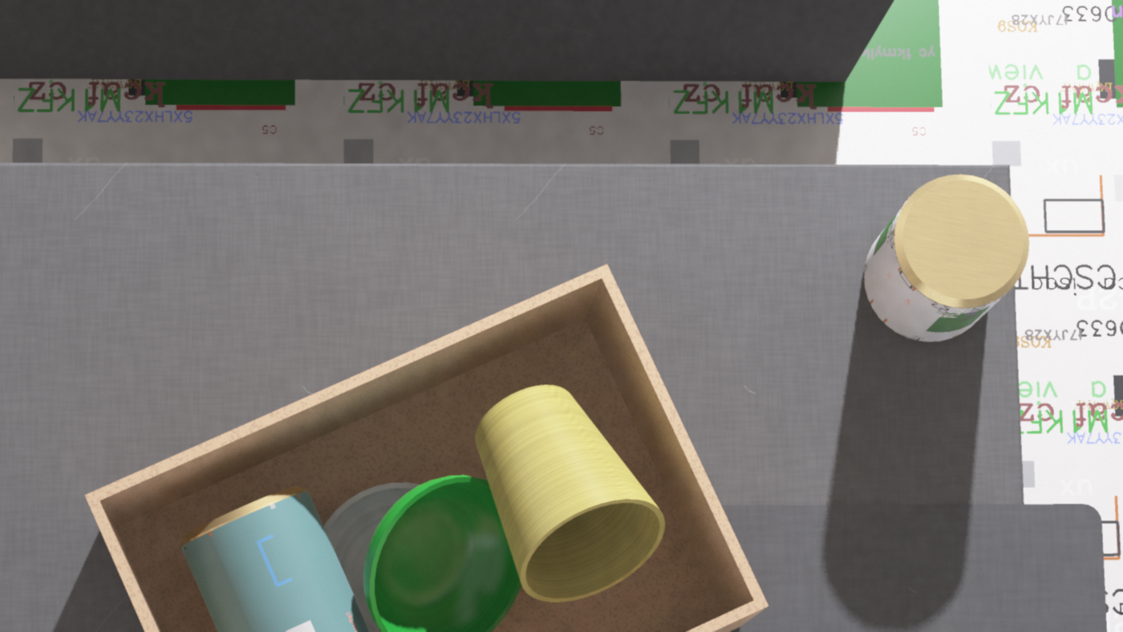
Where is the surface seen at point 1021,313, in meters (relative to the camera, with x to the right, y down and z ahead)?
(0.361, -0.002, 2.455)

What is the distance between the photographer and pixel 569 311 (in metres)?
1.73

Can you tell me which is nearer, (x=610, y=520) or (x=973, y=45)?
(x=610, y=520)

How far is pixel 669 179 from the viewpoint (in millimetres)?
1801

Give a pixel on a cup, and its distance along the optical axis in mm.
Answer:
[557, 485], 1615 mm

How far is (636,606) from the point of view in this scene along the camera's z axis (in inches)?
68.91

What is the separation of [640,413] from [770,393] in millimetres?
90

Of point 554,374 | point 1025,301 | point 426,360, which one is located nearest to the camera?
point 426,360

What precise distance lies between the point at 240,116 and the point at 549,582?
2.865 ft

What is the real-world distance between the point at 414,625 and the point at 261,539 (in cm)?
10.7

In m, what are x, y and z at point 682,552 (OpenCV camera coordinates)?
(0.068, 0.133, 1.758)

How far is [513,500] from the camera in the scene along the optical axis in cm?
162.9

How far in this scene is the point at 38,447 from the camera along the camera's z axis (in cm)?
174.8

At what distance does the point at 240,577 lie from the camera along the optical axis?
5.394 ft

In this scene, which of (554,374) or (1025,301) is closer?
(554,374)

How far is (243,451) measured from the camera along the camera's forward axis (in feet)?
5.52

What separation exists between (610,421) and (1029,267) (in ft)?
2.55

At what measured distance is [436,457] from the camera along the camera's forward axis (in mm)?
1759
